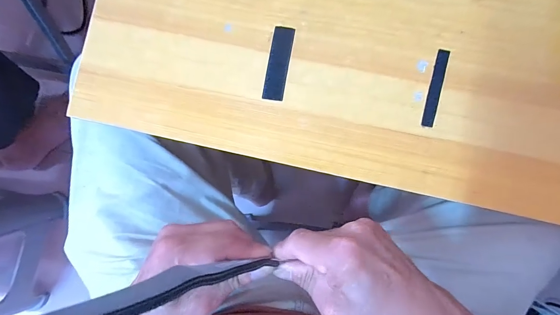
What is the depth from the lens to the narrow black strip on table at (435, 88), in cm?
26.7
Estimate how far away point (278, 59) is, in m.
0.275
